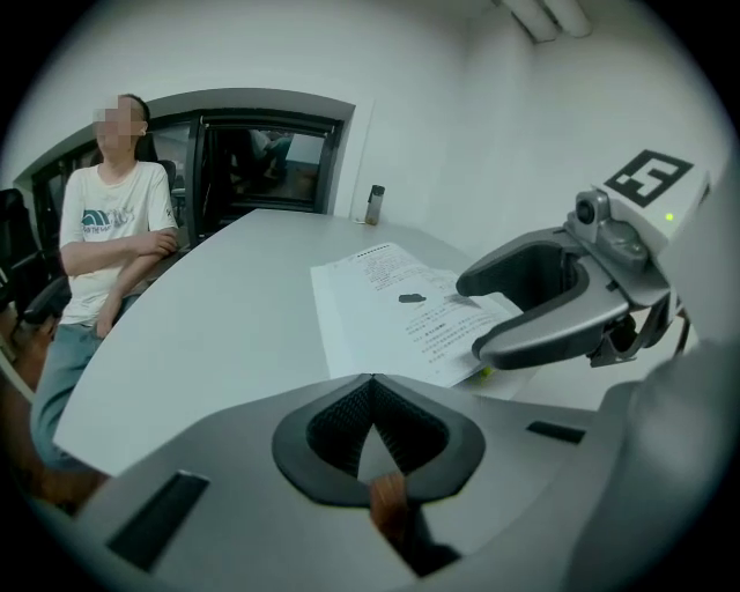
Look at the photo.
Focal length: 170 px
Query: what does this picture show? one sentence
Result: Two grippers at a pale table with printed papers on it, while a person in a white t-shirt sits off to the left.
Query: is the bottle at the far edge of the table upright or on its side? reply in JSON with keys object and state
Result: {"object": "bottle", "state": "upright"}
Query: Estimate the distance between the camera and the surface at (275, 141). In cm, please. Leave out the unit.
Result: 82.5
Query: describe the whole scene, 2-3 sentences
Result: A fisheye view of a room with white walls and a large pale table, with printed sheets and a dark-capped bottle on it. A person in a white t-shirt and jeans sits at the left with their arms crossed in front of them, near a dark-framed window. Grey and black gripper jaws are at the bottom, and a second gripper with a black-and-white square tag reaches in from the right over the papers.
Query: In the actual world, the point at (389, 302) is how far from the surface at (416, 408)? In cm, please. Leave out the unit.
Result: 14.4
